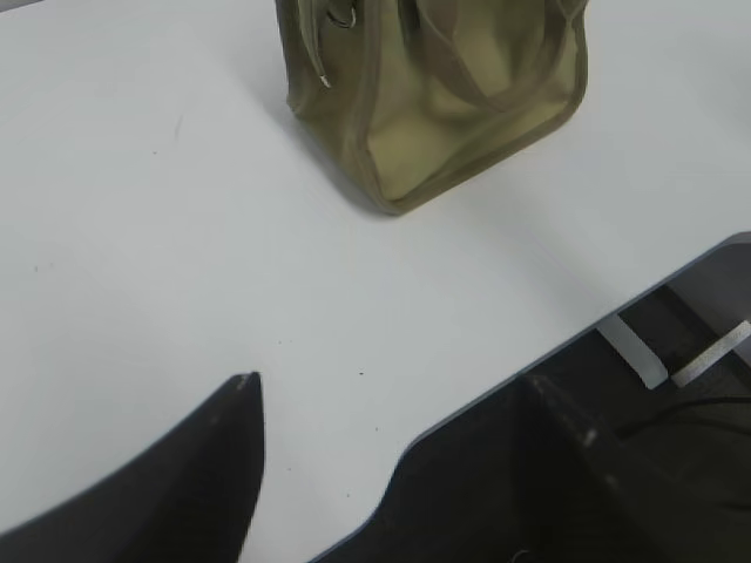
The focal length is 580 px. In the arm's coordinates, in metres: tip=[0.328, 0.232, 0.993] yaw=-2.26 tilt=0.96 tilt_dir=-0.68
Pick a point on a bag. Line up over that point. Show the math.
Bag: at (469, 106)
Where the gripper would land: (381, 559)
Error right in the image ~ 0.063 m
Error up in the image ~ 0.290 m
Image right, in the arm's axes = (cos(yaw), sin(yaw)) = (cos(-2.26), sin(-2.26)) = (-0.636, -0.772)
Image up, in the arm's axes = (-sin(yaw), cos(yaw)) = (0.772, -0.636)
Move = error right * image right + error up * image up = 0.063 * (-0.636, -0.772) + 0.290 * (0.772, -0.636) = (0.184, -0.233) m
Goal = tip + move = (0.328, 0.232) + (0.184, -0.233) = (0.512, -0.001) m
Length of the move = sqrt(0.184**2 + (-0.233)**2) = 0.297 m
Already lined up (within 0.02 m)? 0.297 >= 0.02, so no
